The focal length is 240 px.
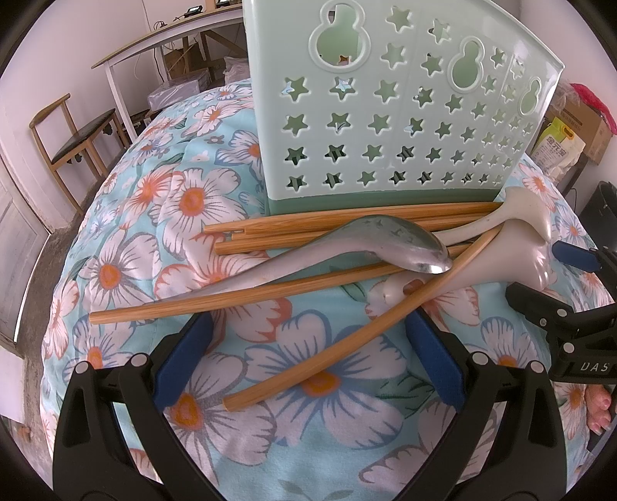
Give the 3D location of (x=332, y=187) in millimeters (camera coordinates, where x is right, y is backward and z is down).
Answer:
(12, -119, -30)

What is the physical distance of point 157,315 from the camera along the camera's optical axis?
87mm

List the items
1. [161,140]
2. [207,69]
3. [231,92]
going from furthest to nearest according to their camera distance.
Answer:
[207,69] → [231,92] → [161,140]

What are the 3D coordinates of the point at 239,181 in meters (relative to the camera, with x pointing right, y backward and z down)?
(-0.047, -0.148, -0.042)

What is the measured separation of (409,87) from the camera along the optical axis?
0.077 metres

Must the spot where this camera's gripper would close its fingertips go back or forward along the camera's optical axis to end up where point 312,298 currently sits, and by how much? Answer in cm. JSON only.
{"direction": "back", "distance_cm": 2.2}

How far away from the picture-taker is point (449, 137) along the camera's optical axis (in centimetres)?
10.2

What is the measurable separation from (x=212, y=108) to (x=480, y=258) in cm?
28.6

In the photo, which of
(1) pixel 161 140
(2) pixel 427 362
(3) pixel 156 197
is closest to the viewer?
(2) pixel 427 362

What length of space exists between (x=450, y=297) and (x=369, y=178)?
0.077 m

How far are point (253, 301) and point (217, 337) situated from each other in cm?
2.8

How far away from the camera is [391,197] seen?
132 millimetres

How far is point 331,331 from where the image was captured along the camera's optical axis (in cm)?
9.9

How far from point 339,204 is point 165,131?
0.793ft

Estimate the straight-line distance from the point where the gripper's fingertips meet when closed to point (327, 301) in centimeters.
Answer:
2.7

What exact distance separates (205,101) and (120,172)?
14.1 cm

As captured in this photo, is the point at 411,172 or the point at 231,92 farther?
the point at 231,92

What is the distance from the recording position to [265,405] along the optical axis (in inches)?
2.92

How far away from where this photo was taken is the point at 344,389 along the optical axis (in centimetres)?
8.0

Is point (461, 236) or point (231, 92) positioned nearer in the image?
point (461, 236)

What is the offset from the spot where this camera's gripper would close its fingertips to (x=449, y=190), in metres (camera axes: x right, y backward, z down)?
(0.093, -0.004, -0.071)

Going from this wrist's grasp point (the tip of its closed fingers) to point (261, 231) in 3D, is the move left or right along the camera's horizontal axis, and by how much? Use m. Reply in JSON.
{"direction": "left", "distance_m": 0.023}

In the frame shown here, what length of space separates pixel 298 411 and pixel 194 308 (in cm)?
5.9

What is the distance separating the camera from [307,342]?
9.5cm

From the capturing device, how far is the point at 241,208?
136mm

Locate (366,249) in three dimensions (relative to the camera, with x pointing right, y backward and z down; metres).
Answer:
(0.022, -0.090, 0.002)

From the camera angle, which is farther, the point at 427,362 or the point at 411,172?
the point at 411,172
